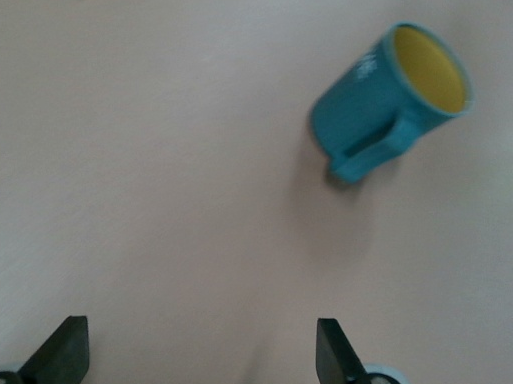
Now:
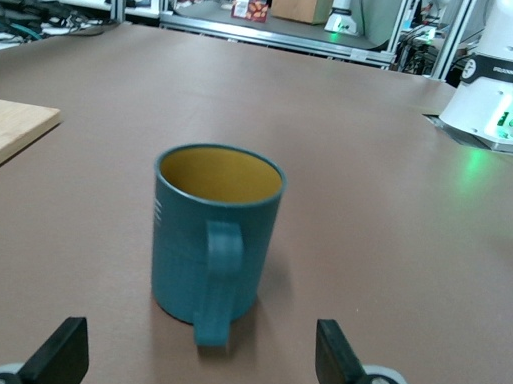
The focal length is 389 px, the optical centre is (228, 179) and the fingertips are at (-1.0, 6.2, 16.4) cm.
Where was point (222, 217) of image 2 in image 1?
[416, 110]
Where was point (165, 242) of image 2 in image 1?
[356, 95]
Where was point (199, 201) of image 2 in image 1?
[409, 92]
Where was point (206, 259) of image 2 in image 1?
[384, 131]
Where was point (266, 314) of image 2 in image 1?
[375, 174]
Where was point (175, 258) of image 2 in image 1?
[356, 111]
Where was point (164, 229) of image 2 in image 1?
[363, 86]
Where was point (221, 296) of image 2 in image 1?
[377, 158]
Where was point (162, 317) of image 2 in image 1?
[311, 139]
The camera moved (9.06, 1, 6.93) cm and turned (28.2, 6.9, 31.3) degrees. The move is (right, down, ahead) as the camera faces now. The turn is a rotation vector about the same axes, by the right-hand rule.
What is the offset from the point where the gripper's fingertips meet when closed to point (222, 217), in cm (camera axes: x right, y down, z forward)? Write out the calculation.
Match in image 1: (416, 110)
Lens distortion: small
Without the rotation = (416, 110) rotated by (-28.2, -6.9, -31.3) degrees = (351, 223)
Parallax in x = 351 − 222 = 129 px
Pixels from centre = 351 − 228 = 123 px
Depth = (focal length × move right − pixels from centre × move ahead) / parallax = (389 × 9.06 − 123 × 6.93) / 129 = (3524.34 − 852.39) / 129 = 2671.95 / 129 = 20.7 cm
Right of the camera = (x − centre x) × depth / focal length = (222 − 228) × 20.7 / 389 = -0.3 cm
Down from the camera = (y − centre y) × depth / focal length = (217 − 179) × 20.7 / 389 = 2.0 cm
From the fingertips = (right, down, depth) − fingertips = (-0.3, 2.0, 20.7) − (-1.0, 6.2, 16.4) = (0.7, -4.2, 4.3) cm
Would the fingertips close on that exact spot? no
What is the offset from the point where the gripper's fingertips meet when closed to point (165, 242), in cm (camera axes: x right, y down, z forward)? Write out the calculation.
Match in image 1: (356, 95)
Lens distortion: small
Without the rotation = (356, 95) rotated by (-28.2, -6.9, -31.3) degrees = (297, 240)
Parallax in x = 297 − 165 = 132 px
Pixels from centre = 297 − 228 = 69 px
Depth = (focal length × move right − pixels from centre × move ahead) / parallax = (389 × 9.06 − 69 × 6.93) / 132 = (3524.34 − 478.17) / 132 = 3046.17 / 132 = 23.1 cm
Right of the camera = (x − centre x) × depth / focal length = (165 − 228) × 23.1 / 389 = -3.7 cm
Down from the camera = (y − centre y) × depth / focal length = (242 − 179) × 23.1 / 389 = 3.7 cm
From the fingertips = (right, down, depth) − fingertips = (-3.7, 3.7, 23.1) − (-1.0, 6.2, 16.4) = (-2.7, -2.5, 6.7) cm
Would the fingertips close on that exact spot? no
